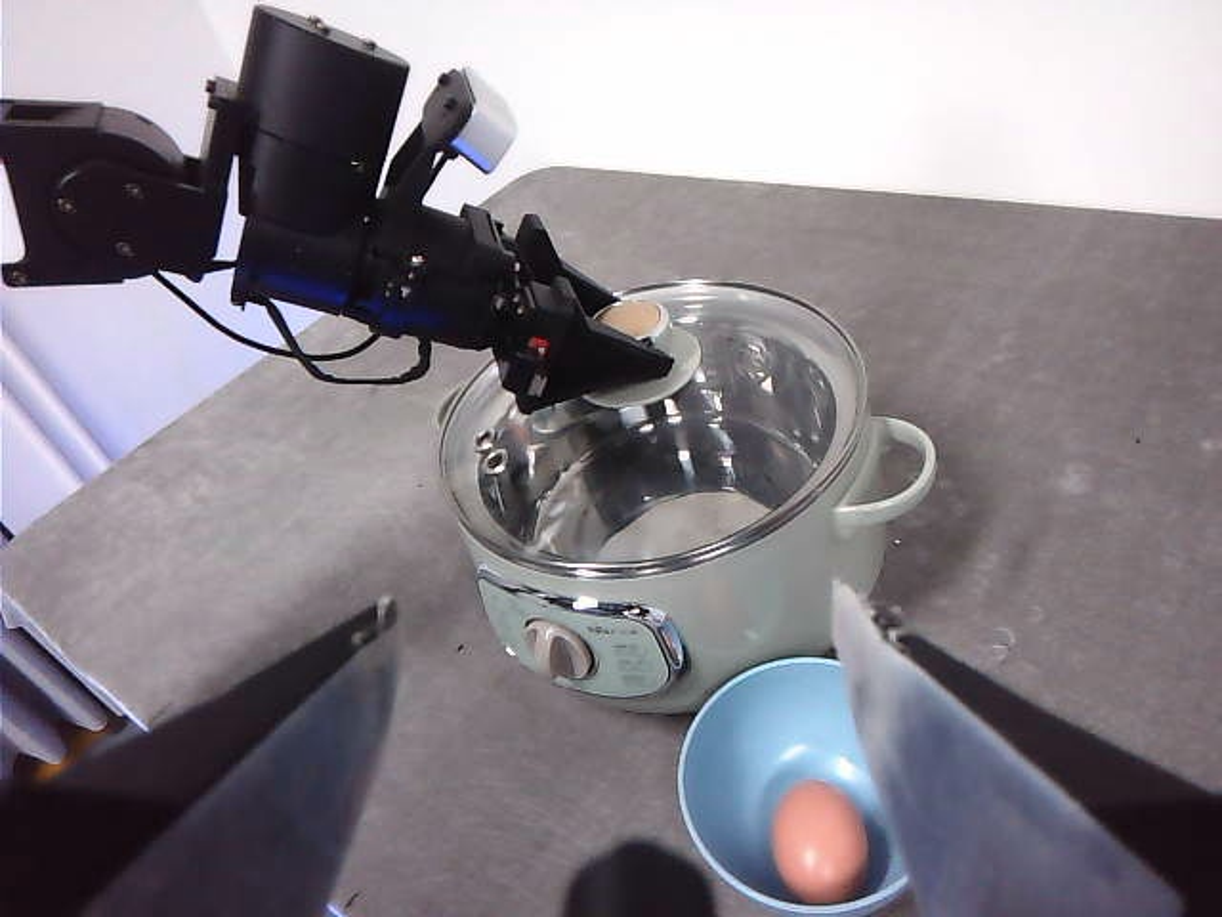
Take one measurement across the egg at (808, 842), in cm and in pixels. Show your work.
Actual size ≈ 4.2 cm
Opposite edges: (772, 842), (867, 842)
Size in pixels = 867 - 772 = 95 px
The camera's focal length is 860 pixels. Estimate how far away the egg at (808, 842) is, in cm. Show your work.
Distance = focal length × actual size / size in pixels = 860 × 4.2 / 95 = 38.0 cm
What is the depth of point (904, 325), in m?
0.70
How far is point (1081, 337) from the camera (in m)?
0.64
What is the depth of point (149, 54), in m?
1.28
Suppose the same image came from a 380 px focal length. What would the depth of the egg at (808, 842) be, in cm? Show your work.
Distance = focal length × actual size / size in pixels = 380 × 4.2 / 95 = 16.8 cm
